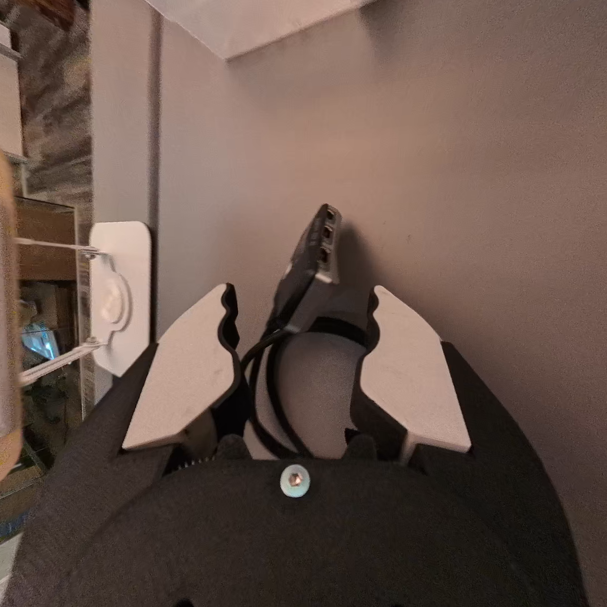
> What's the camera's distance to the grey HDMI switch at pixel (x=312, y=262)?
around 4.9 inches
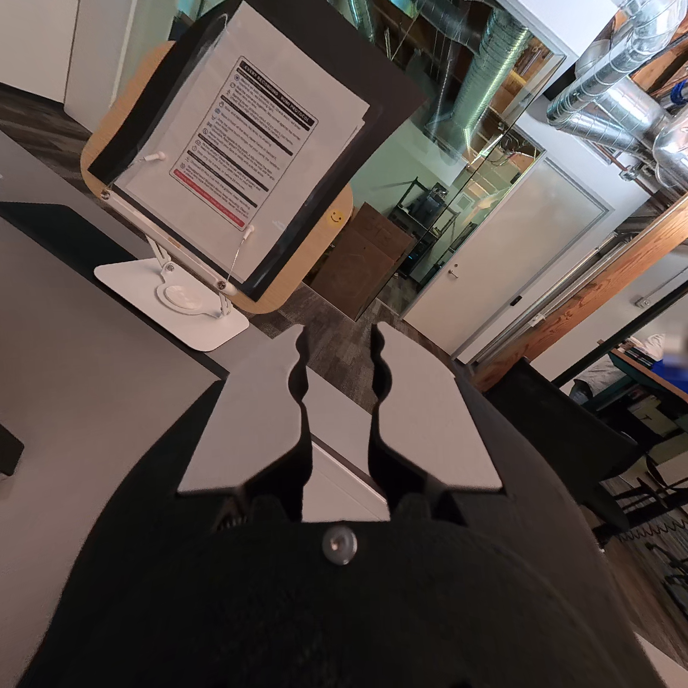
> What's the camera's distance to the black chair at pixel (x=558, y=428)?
around 30.4 inches
